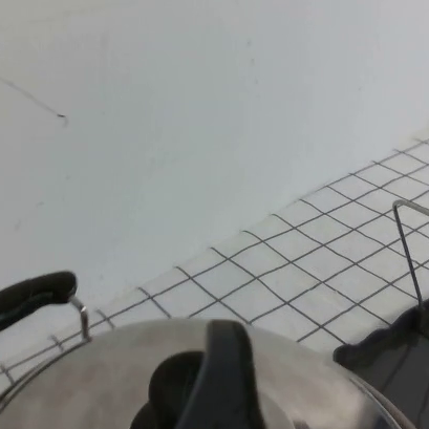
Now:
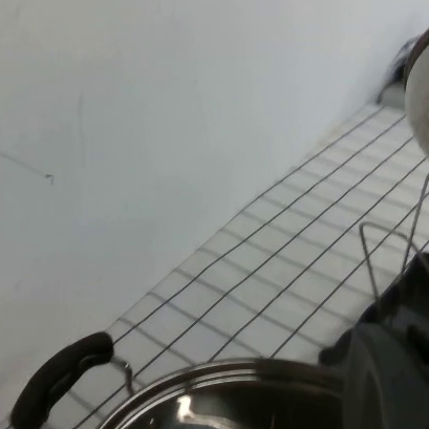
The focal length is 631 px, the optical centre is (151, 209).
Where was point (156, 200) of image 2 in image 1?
[186, 165]
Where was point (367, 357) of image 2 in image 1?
on the gripper
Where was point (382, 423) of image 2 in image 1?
on the gripper
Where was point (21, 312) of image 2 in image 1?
[21, 254]
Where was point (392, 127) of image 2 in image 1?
out of view
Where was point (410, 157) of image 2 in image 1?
out of view
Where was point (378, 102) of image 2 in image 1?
out of view
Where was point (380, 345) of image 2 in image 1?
on the gripper
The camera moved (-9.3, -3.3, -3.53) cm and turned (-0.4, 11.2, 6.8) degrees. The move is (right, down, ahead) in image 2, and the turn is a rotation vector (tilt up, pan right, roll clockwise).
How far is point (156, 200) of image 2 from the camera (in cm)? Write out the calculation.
In image 1: (186, 165)
Lens distortion: small
Corrected for the turn = (186, 165) rotated by (0.4, -11.2, -6.8) degrees = (57, 164)
Disparity in x = 57 - 156 = -99 px
Pixels from centre = 57 - 151 = -94 px
Depth = (focal length * move right - pixels from centre * move ahead) / disparity = (631 * (-9.3) - (-94) * (-3.53)) / (-99) = (-5868.3 - 331.82) / (-99) = -6200.12 / (-99) = 62.6 cm
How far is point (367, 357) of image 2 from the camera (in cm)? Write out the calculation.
In image 1: it moves with the camera, so can't triangulate
Depth by eye: about 10.0 cm
